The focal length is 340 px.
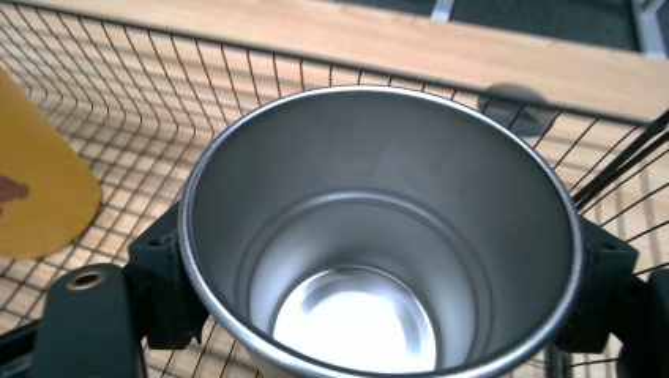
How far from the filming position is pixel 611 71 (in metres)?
0.24

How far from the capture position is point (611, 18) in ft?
4.30

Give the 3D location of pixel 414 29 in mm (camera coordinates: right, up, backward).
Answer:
(64, 128, -273)

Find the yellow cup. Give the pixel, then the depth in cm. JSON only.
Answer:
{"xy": [40, 189], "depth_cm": 15.0}

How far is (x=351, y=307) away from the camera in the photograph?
0.12m

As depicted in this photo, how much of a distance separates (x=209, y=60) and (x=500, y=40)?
225mm

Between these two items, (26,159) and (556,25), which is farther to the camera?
(556,25)

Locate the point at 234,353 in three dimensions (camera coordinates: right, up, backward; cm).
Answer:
(-4.4, -7.3, -15.2)

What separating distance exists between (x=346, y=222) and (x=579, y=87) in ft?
0.73

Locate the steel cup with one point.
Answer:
(379,237)

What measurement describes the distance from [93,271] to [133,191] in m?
0.16

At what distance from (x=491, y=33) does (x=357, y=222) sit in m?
0.24

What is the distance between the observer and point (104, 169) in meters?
0.21

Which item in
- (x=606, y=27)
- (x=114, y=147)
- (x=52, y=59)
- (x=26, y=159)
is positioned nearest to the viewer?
(x=26, y=159)

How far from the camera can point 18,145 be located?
0.14m

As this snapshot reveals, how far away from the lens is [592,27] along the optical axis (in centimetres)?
128.1

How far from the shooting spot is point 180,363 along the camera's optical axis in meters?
0.15

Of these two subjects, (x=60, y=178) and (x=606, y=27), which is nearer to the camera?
(x=60, y=178)

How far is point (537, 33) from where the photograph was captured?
126.6cm
